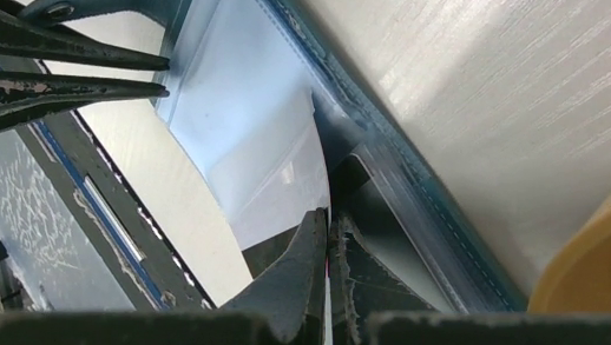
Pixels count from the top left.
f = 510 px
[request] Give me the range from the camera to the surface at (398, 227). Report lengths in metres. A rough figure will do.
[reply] 0.14
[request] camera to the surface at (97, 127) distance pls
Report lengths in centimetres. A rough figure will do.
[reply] 30
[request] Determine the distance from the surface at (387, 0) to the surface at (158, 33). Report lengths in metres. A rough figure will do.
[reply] 0.11
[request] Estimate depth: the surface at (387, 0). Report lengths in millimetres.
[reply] 123
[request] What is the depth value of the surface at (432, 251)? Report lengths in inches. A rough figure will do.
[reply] 5
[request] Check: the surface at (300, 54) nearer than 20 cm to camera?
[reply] Yes
